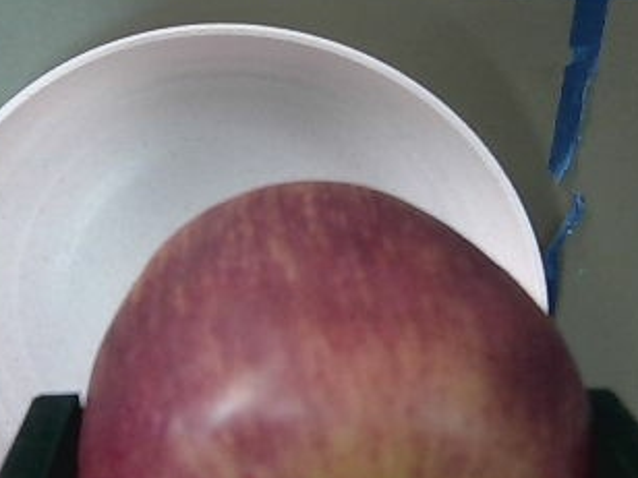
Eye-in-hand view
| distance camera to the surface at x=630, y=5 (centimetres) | 29.7 |
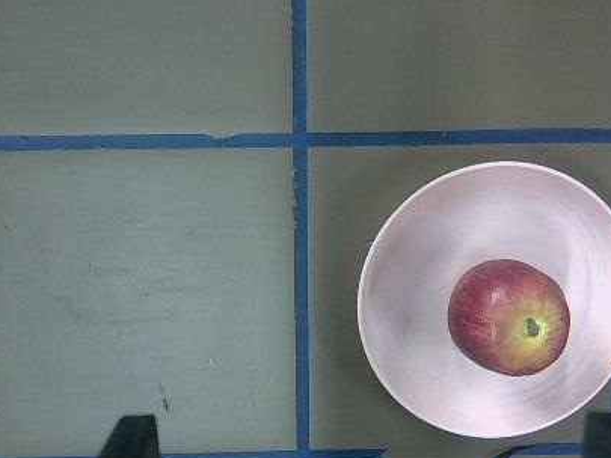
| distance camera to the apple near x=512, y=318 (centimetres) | 43.4 |
